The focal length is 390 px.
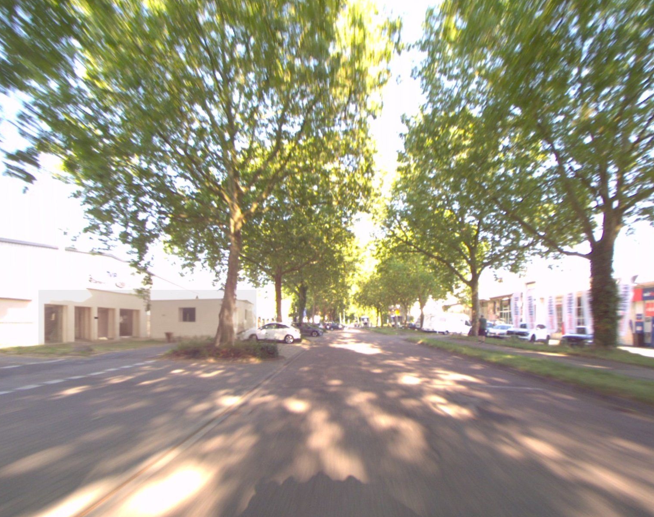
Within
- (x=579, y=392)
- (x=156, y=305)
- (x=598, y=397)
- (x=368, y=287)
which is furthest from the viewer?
(x=368, y=287)

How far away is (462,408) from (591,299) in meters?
10.4

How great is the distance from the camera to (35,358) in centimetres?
1385

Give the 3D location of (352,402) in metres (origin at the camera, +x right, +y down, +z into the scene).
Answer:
(0.60, 3.35, 8.72)

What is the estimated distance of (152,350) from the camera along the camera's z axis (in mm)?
17541

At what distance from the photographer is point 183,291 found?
4470 cm

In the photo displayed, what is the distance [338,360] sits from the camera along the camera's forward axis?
1537 centimetres

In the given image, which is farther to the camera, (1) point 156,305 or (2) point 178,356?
(1) point 156,305

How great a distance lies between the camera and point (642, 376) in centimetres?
1109

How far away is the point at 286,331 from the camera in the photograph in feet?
86.5

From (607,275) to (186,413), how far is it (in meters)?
15.6

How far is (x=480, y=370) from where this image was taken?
48.0ft

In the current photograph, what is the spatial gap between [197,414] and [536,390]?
8.80 meters

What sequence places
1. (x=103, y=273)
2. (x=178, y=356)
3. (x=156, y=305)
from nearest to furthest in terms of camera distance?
1. (x=178, y=356)
2. (x=103, y=273)
3. (x=156, y=305)

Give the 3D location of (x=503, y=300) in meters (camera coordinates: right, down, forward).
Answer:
(26.66, 6.40, 57.91)

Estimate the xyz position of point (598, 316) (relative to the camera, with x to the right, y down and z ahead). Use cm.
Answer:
(1049, 224, 1458)

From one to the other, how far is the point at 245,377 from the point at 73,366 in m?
5.70

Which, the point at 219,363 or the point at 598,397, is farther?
the point at 219,363

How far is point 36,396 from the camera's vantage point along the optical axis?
8.08 meters

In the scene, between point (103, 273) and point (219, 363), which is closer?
point (219, 363)

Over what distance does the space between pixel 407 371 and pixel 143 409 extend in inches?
403

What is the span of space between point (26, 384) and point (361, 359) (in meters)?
15.5

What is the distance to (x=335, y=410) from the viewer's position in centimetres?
799
